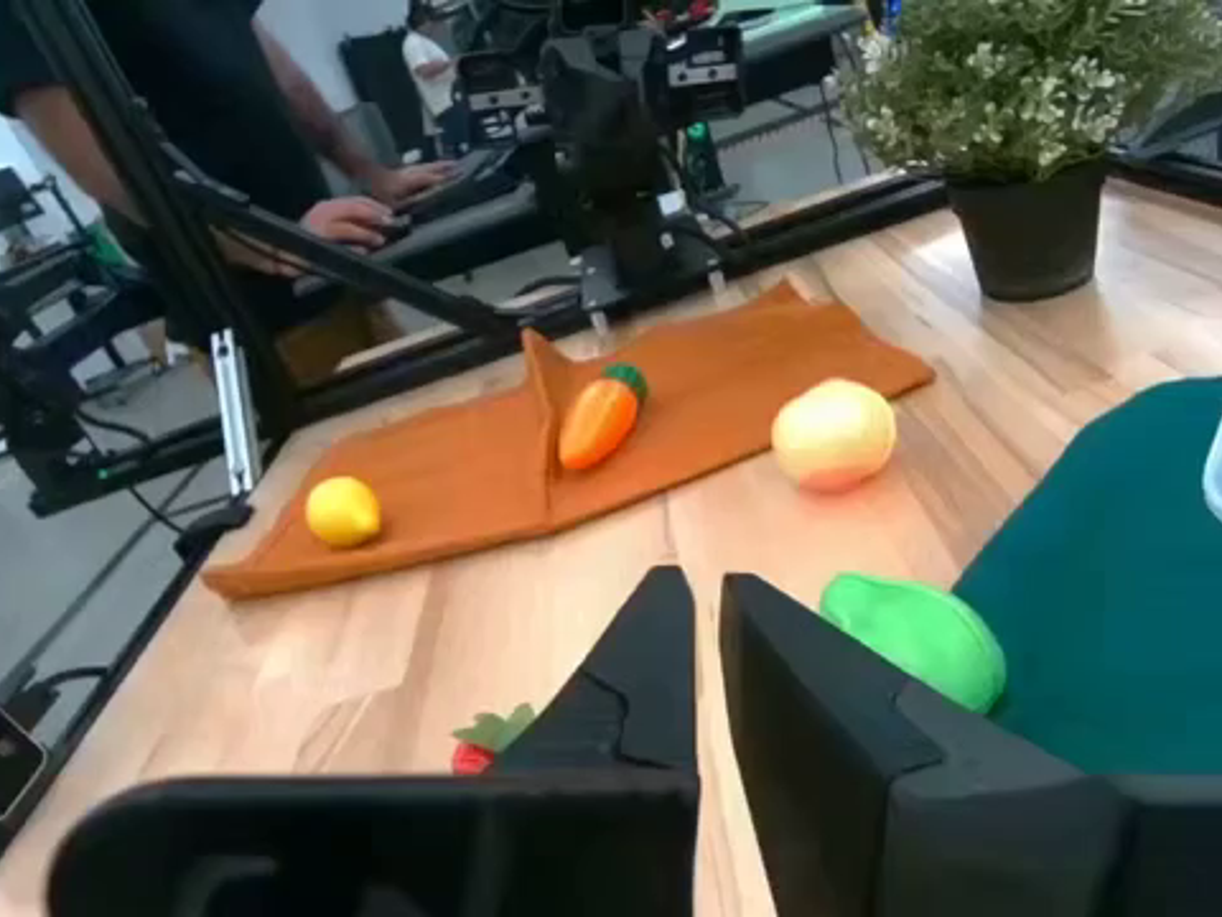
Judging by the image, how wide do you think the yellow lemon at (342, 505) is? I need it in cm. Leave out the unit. 4.5
